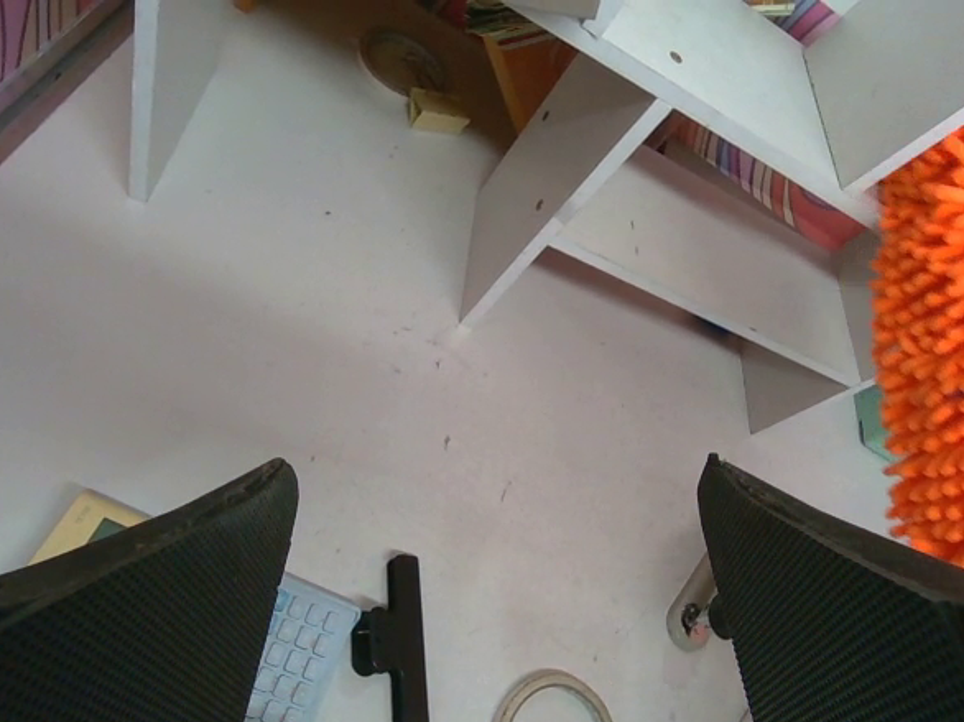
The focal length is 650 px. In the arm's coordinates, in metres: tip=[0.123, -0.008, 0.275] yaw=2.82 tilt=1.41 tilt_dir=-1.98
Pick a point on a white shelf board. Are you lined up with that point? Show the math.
White shelf board: pixel (665, 229)
Where the gripper would land, going straight down: (266, 638)
Offset right in the image ≈ 0.220 m
Offset up in the image ≈ 0.292 m
Image right, in the arm's axes = (cos(yaw), sin(yaw)) = (cos(2.82), sin(2.82)) = (-0.949, 0.316)
Image up, in the arm's axes = (-sin(yaw), cos(yaw)) = (-0.316, -0.949)
Move = offset right · image right + offset up · image up = 0.220 · (-0.949, 0.316) + 0.292 · (-0.316, -0.949) = (-0.301, -0.208) m
New position = tip + move = (0.123, -0.008) + (-0.301, -0.208) = (-0.178, -0.216) m
Length of the move = √((-0.301)² + (-0.208)²) = 0.366 m
Lined up (within 0.02 m)? 0.366 ≥ 0.02, so no
